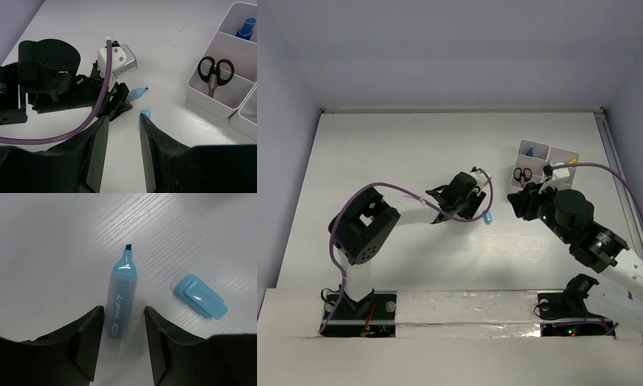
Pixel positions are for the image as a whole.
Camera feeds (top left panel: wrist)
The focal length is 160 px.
left or right to line up w/ the blue-capped bottle @ column 245, row 28?
Answer: right
How far are the gripper fingertips from the white containers @ column 209, row 104, in centimetres? Leave out the unit.
Answer: 22.3
How far in front of the end effector tip, along its axis, is the blue-capped bottle @ column 245, row 28, in centimetres? Leave out the unit.
Answer: 16.4
